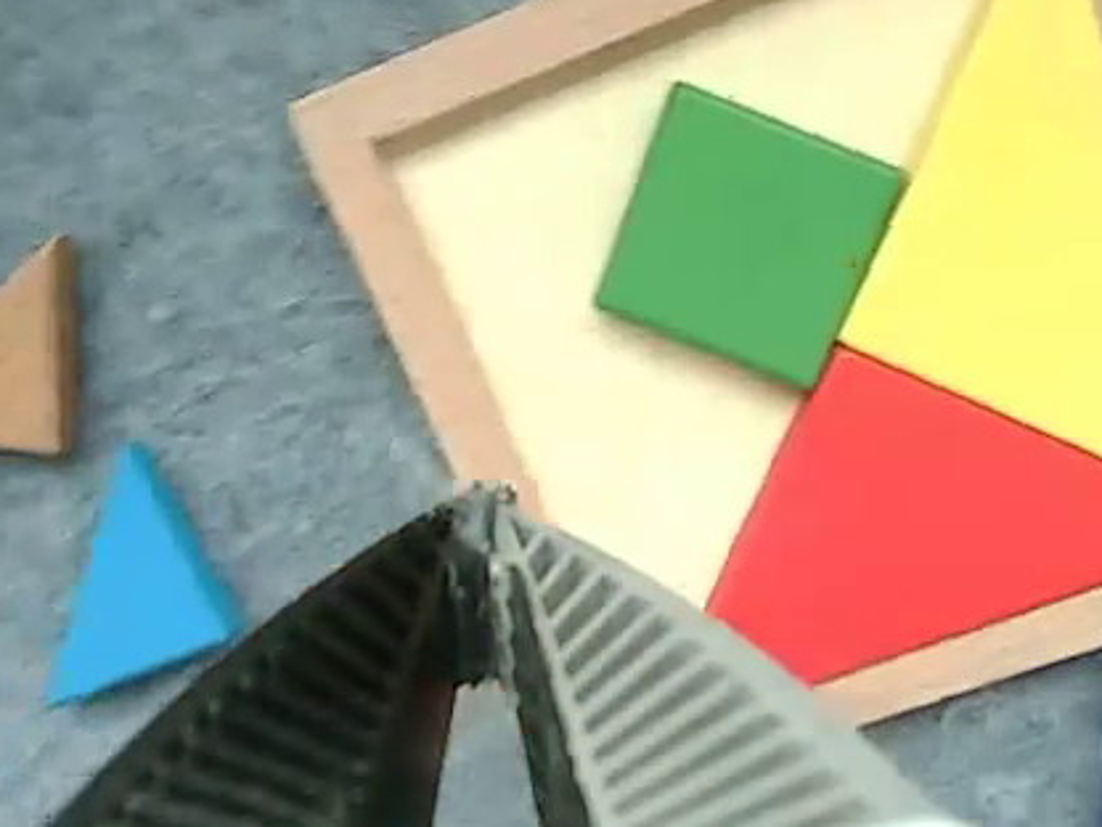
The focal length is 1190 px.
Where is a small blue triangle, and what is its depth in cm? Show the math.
Pixel: (149, 605)
Edge pixels: (85, 572), (242, 620)
Size in the image = √((242 - 85)² + (620 - 572)²) = 164 px
Real size ≈ 2.6 cm
Distance = focal length · real size / size in the image = 1190 · 2.6 / 164 = 18.9 cm
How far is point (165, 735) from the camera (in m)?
0.091
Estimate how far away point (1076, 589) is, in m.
0.181
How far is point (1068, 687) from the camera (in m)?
0.194
